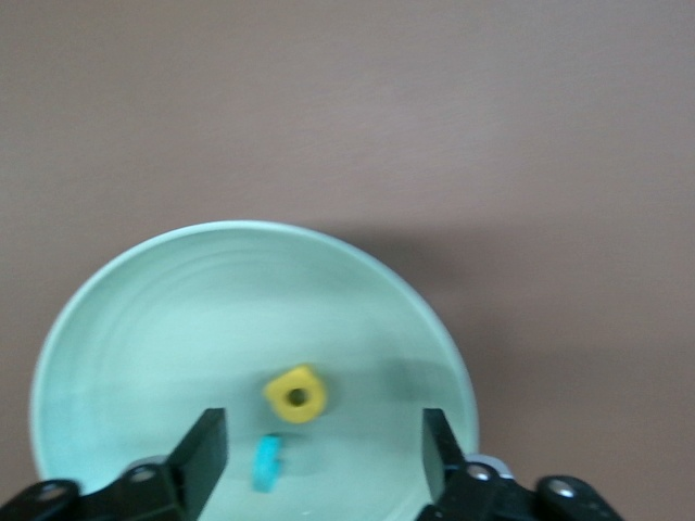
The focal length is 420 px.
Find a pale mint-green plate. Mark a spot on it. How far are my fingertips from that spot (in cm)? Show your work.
Where the fingertips would meet: pixel (324, 424), depth ≈ 16.4 cm
Pale mint-green plate: pixel (181, 328), depth ≈ 19.9 cm
Forward = object depth - fingertip depth = 19.9 - 16.4 = 3.5 cm
Right of the fingertips ≈ -7.0 cm
Down from the fingertips ≈ -3.2 cm
Total distance = √(forward² + right² + down²) = √(3.5² + (-7.0)² + (-3.2)²) = 8.5 cm
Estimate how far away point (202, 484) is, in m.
0.133
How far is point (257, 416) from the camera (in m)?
0.206
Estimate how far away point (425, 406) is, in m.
0.193
